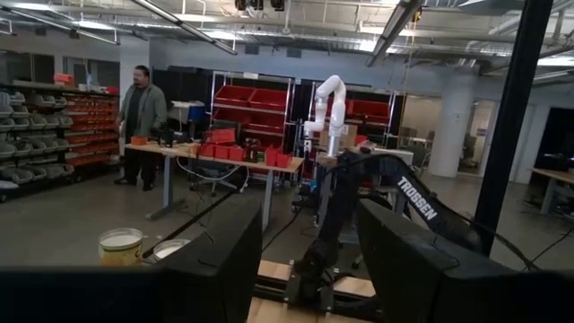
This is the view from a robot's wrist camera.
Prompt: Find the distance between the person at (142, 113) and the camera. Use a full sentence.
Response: The person at (142, 113) appears at a camera distance of 338 centimetres.

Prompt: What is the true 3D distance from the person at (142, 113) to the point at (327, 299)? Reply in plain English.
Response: Straight-line distance, the person at (142, 113) to the point at (327, 299): 334 centimetres.

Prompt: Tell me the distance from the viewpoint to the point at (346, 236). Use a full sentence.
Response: Measured from the camera, the point at (346, 236) is 254 centimetres away.

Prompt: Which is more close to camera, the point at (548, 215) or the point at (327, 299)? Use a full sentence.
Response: Between the point at (548, 215) and the point at (327, 299), the one more in the foreground is the point at (327, 299).

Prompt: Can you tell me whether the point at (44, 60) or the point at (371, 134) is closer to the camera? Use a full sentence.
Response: From the camera's viewpoint, the closer of the point at (44, 60) and the point at (371, 134) is the point at (371, 134).

